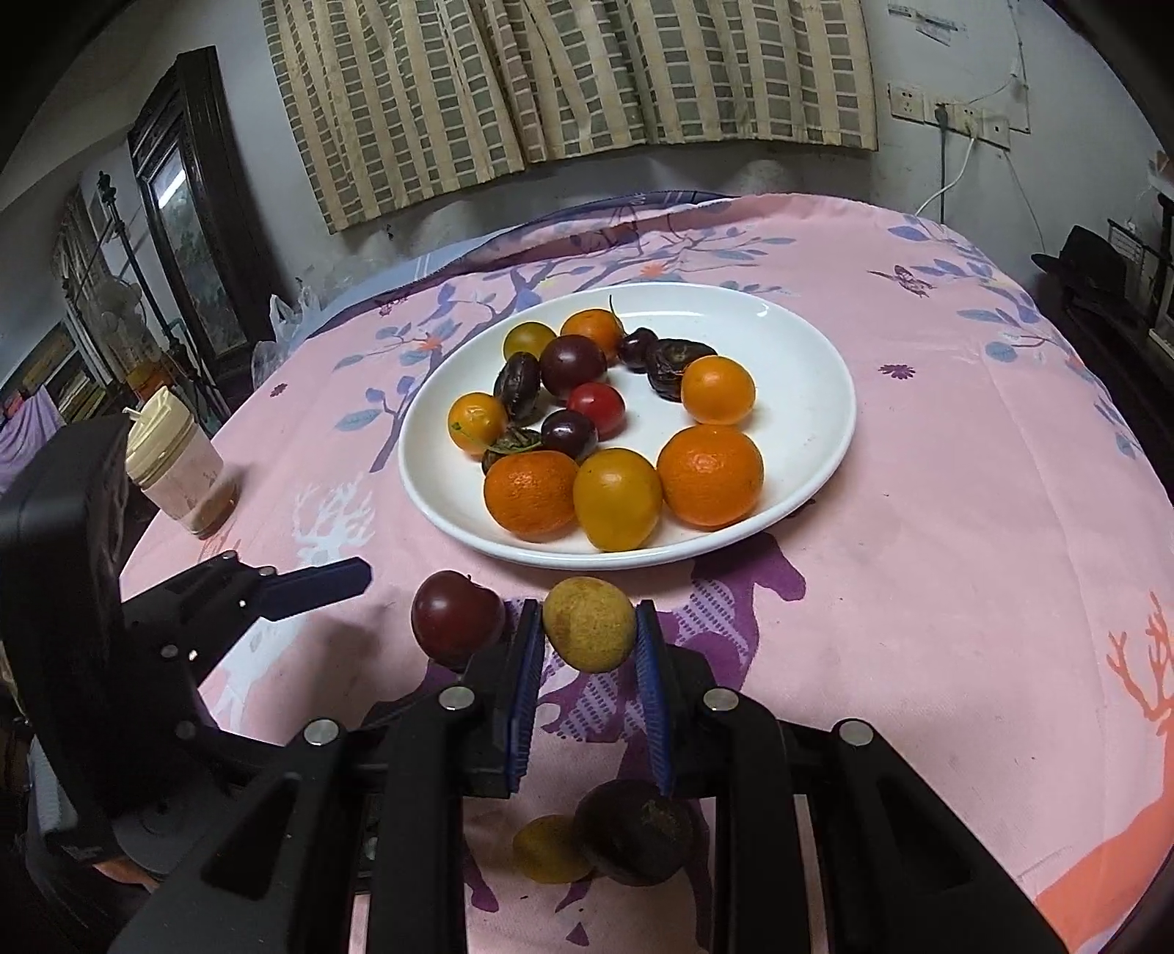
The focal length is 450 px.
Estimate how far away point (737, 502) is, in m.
0.169
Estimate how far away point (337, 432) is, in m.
0.334
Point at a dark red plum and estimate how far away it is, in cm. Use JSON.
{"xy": [457, 618], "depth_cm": 16.0}
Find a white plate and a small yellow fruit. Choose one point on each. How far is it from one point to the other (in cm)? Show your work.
White plate: pixel (815, 353), depth: about 23.2 cm
Small yellow fruit: pixel (585, 633), depth: about 10.8 cm
Difference in the image plane: about 17.8 cm
Depth difference = 23.2 - 10.8 = 12.4 cm
Straight-line distance = sqrt(difference in the image plane^2 + depth difference^2) = sqrt(17.8^2 + 12.4^2) = 21.7 cm
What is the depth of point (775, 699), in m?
0.142
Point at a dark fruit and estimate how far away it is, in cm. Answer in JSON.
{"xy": [635, 834], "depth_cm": 10.1}
